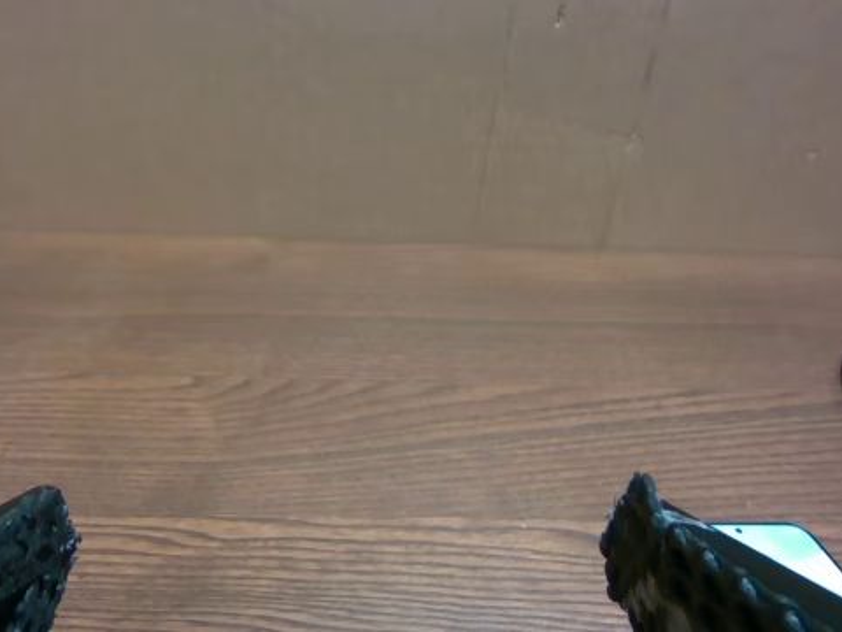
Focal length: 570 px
The picture puts the phone @ column 779, row 541 at a depth of 28.7 centimetres.
To be in line with the phone @ column 779, row 541, the fingertips should slide 21.9 centimetres to the right.
The gripper's vertical error to the phone @ column 779, row 541, expressed in its own frame, is 15.6 centimetres down.
